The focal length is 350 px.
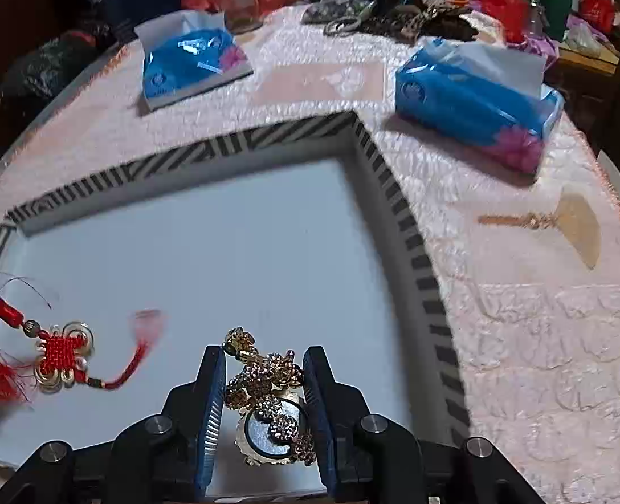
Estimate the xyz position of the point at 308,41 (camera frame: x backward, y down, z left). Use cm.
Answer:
(-43.5, -29.8, -0.8)

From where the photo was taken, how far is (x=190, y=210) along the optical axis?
24.5 centimetres

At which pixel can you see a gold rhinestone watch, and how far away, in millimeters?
(272, 411), 108 millimeters

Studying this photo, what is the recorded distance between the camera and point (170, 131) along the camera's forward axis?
331 millimetres

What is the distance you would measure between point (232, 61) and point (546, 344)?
0.40 meters

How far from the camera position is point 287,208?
9.22 inches

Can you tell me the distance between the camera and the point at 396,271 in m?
0.19

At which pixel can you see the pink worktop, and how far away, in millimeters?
(539, 320), 167 millimeters

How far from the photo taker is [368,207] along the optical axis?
22.4 cm

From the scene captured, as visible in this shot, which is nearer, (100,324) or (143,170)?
(100,324)

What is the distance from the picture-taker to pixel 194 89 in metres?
0.37

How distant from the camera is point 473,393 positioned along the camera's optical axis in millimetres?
151

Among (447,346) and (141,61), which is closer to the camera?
(447,346)

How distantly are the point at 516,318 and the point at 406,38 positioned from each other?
1.317 feet

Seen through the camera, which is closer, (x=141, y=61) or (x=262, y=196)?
(x=262, y=196)

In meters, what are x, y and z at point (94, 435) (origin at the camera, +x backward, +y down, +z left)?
(-0.151, 0.105, 0.119)

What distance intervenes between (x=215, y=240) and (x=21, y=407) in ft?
0.61

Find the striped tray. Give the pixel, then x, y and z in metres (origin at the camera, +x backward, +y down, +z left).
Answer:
(414, 234), at (-0.170, -0.009, -0.052)

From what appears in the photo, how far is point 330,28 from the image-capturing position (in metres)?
0.46

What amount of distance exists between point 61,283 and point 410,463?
0.871ft

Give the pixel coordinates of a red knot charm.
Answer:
(62, 358)
